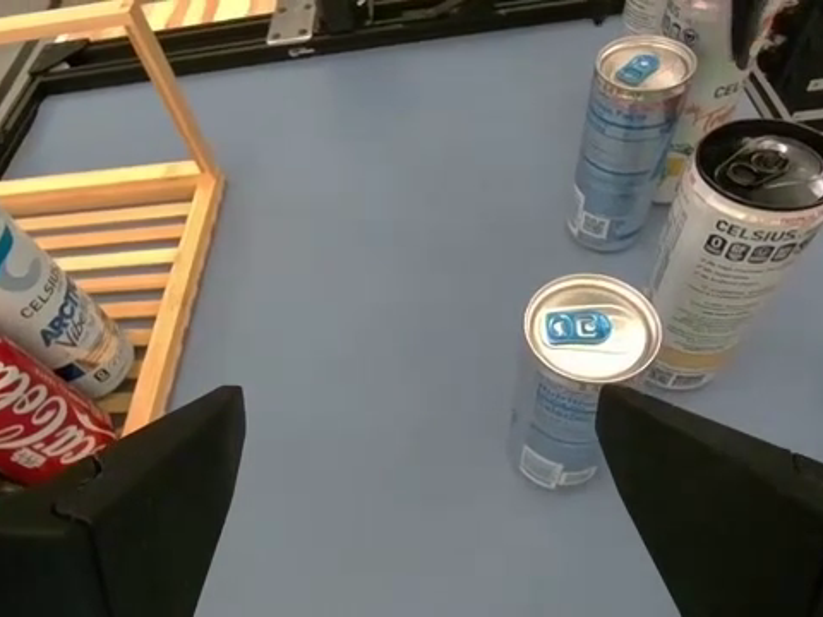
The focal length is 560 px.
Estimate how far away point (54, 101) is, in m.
0.640
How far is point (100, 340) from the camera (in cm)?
36.0
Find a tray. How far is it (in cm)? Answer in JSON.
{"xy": [138, 259], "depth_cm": 45.8}
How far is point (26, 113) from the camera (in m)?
0.618
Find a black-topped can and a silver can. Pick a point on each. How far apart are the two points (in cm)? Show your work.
Black-topped can: pixel (767, 173), depth ≈ 22.6 cm
Silver can: pixel (592, 319), depth ≈ 22.2 cm
Difference across the image ≈ 9.6 cm
Depth difference = 22.6 - 22.2 = 0.4 cm
Distance = sqrt(difference across the image^2 + depth difference^2) = sqrt(9.6^2 + 0.4^2) = 9.6 cm
